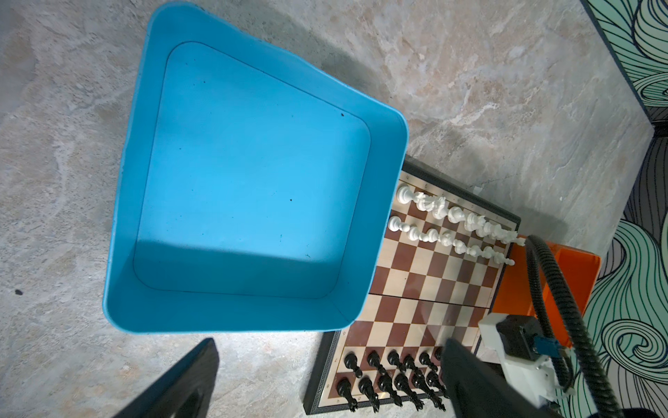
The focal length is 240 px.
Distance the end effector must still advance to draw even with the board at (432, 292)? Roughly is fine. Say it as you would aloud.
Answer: Seventeen centimetres.
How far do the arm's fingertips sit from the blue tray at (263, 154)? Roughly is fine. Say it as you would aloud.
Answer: Sixteen centimetres.
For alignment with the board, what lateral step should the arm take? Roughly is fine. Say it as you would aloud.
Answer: Fourteen centimetres right.
